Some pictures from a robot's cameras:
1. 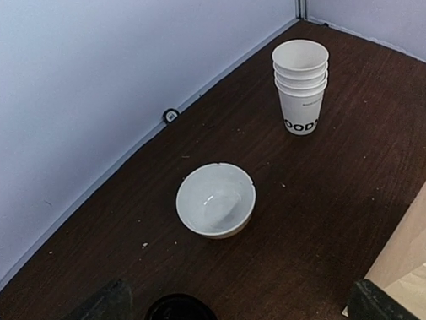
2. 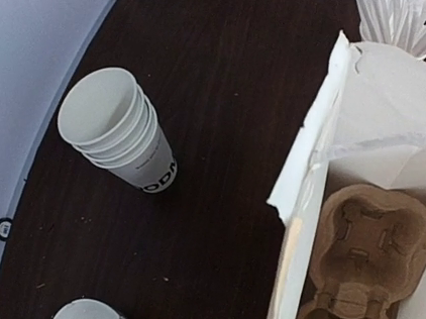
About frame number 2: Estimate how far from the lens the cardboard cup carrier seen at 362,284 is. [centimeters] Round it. roughly 27 centimeters
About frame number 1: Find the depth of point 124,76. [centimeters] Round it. roughly 52 centimeters
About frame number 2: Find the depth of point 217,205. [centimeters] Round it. roughly 41 centimeters
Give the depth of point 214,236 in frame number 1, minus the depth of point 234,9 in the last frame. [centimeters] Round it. -19 centimeters
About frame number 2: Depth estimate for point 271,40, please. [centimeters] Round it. roughly 51 centimeters
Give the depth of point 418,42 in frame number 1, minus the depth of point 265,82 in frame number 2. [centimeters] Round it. 11 centimeters
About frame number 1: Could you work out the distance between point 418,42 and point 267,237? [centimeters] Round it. roughly 67 centimeters
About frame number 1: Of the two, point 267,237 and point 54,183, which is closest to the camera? point 267,237
